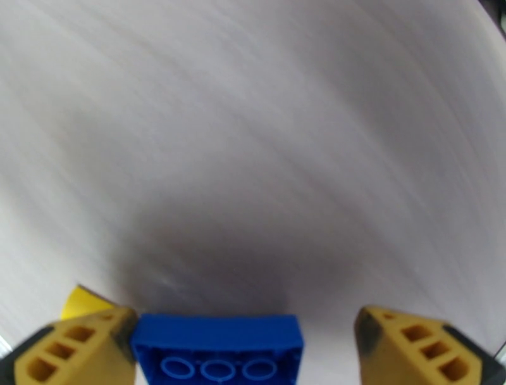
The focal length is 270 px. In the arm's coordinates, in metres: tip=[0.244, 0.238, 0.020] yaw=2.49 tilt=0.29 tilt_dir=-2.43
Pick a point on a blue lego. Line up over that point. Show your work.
Blue lego: at (188, 351)
Where the gripper would land: (256, 325)
Error right in the picture: about -0.025 m
Error up in the picture: about -0.007 m
Picture right, in the arm's axes = (cos(yaw), sin(yaw)) = (cos(2.49), sin(2.49)) = (-0.795, 0.606)
Picture up, in the arm's axes = (-sin(yaw), cos(yaw)) = (-0.606, -0.795)
Move = error right * picture right + error up * picture up = -0.025 * (-0.795, 0.606) + (-0.007) * (-0.606, -0.795) = (0.024, -0.010) m
Goal = tip + move = (0.244, 0.238) + (0.024, -0.010) = (0.268, 0.228) m
Length of the move = sqrt(0.024^2 + (-0.010)^2) = 0.026 m
Lined up to begin with (within 0.02 m)? 0.026 >= 0.02, so no
